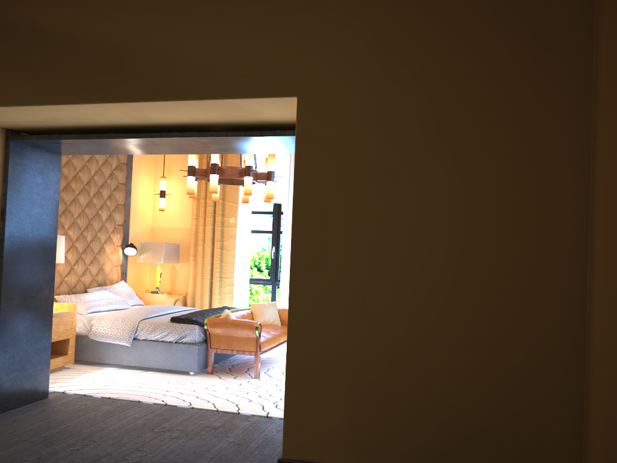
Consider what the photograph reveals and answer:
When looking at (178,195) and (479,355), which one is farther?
(178,195)

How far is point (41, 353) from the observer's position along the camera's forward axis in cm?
453

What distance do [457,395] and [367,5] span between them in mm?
2132

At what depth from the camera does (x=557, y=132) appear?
2.66m

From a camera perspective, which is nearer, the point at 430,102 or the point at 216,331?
the point at 430,102

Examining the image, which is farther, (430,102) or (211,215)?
(211,215)

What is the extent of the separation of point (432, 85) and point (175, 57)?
4.98 feet

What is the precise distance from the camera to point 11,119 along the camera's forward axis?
3816 mm

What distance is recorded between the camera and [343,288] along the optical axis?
289 cm

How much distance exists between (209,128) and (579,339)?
8.89 feet

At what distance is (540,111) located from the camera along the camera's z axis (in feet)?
8.81

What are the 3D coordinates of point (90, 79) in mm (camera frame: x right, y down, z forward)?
(-1355, -1016, 3323)

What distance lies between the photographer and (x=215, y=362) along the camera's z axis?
6.03m

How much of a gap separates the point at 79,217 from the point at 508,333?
5.64 meters

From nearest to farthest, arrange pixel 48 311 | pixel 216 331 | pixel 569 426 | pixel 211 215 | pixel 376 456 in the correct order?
pixel 569 426 → pixel 376 456 → pixel 48 311 → pixel 216 331 → pixel 211 215

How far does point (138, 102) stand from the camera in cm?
325

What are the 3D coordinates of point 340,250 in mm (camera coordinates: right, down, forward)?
(175, 42, 2902)

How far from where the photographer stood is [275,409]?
451cm

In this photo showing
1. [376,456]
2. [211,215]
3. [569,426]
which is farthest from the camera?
[211,215]

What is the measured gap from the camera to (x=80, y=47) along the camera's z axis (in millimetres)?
3351

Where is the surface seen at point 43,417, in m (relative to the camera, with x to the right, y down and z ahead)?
(-2.03, 1.34, 4.09)

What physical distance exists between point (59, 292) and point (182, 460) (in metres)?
3.81

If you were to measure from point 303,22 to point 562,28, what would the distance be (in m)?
1.35
